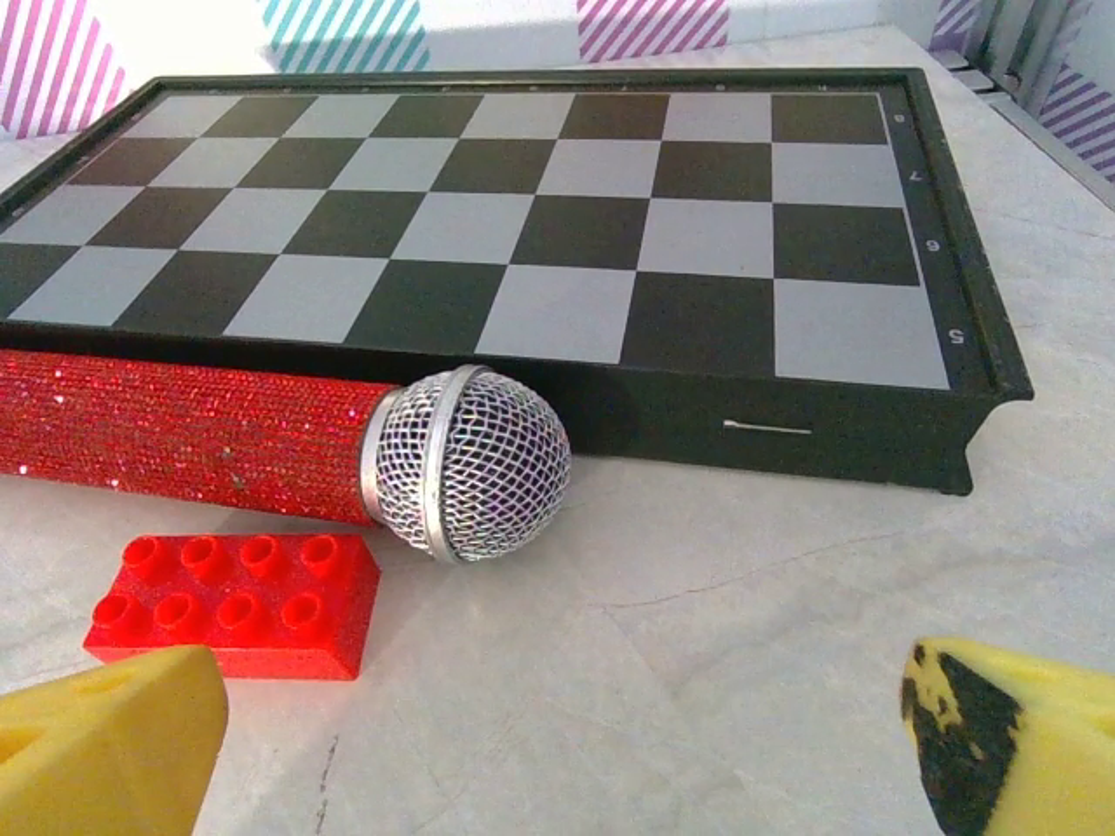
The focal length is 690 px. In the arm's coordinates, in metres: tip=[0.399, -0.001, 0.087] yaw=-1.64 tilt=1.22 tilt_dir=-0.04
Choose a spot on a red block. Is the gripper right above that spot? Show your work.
Red block: pixel (281, 601)
Where the gripper would land: (585, 820)
Gap right in the picture ≈ -0.071 m
Gap up in the picture ≈ 0.044 m
Picture right, in the arm's axes = (cos(yaw), sin(yaw)) = (cos(-1.64), sin(-1.64)) = (-0.069, -0.998)
Picture up, in the arm's axes = (-sin(yaw), cos(yaw)) = (0.998, -0.069)
Move = gap right × picture right + gap up × picture up = -0.071 × (-0.069, -0.998) + 0.044 × (0.998, -0.069) = (0.049, 0.068) m
Target = tip + move = (0.399, -0.001) + (0.049, 0.068) = (0.448, 0.067) m
Length of the move = √(0.049² + 0.068²) = 0.084 m
Lined up (within 0.02 m)? 0.084 ≥ 0.02, so no
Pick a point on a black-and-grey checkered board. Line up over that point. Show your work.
Black-and-grey checkered board: pixel (722, 234)
Where the gripper would land: (585, 820)
Gap right in the picture ≈ 0.051 m
Gap up in the picture ≈ 0.152 m
Picture right, in the arm's axes = (cos(yaw), sin(yaw)) = (cos(-1.64), sin(-1.64)) = (-0.069, -0.998)
Picture up, in the arm's axes = (-sin(yaw), cos(yaw)) = (0.998, -0.069)
Move = gap right × picture right + gap up × picture up = 0.051 × (-0.069, -0.998) + 0.152 × (0.998, -0.069) = (0.148, -0.061) m
Target = tip + move = (0.399, -0.001) + (0.148, -0.061) = (0.547, -0.062) m
Length of the move = √(0.148² + (-0.061)²) = 0.160 m
Already lined up (within 0.02 m)? 0.160 ≥ 0.02, so no
